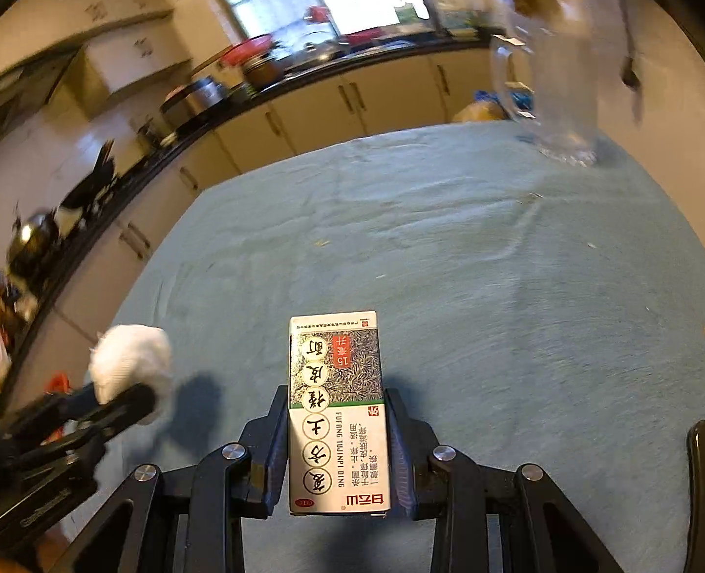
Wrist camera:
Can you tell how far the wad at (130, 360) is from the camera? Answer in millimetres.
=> 127 mm
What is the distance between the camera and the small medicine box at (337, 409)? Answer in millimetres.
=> 98 mm
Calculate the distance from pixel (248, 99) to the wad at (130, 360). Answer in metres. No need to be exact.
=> 1.46 m
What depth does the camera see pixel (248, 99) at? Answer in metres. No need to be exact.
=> 1.18 m
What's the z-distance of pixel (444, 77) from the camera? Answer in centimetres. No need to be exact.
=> 97 cm
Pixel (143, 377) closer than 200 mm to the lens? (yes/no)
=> yes
